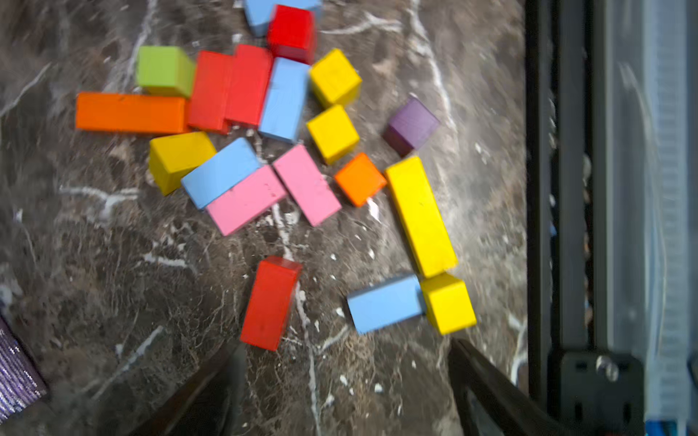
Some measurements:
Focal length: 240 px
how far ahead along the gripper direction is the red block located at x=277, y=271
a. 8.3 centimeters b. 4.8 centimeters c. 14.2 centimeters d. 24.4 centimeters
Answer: a. 8.3 centimeters
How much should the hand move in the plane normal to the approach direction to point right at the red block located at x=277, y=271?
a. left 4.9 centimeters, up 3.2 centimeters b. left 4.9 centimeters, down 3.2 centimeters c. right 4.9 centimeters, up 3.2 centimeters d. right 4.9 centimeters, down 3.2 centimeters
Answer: b. left 4.9 centimeters, down 3.2 centimeters
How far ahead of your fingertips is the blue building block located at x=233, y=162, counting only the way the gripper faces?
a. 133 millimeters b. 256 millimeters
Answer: a. 133 millimeters
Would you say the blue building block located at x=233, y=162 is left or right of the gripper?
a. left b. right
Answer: a. left
